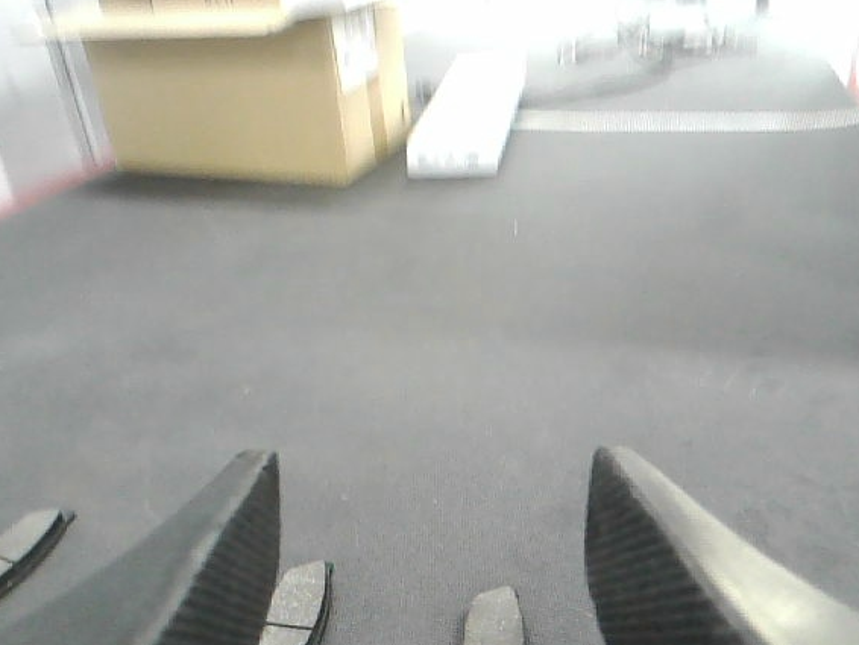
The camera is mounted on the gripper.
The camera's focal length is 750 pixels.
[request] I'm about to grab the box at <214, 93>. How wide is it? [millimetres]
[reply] approx. 260 millimeters
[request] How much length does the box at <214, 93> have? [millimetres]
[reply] approx. 503 millimeters
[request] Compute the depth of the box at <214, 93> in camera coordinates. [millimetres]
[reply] approx. 1151 millimeters
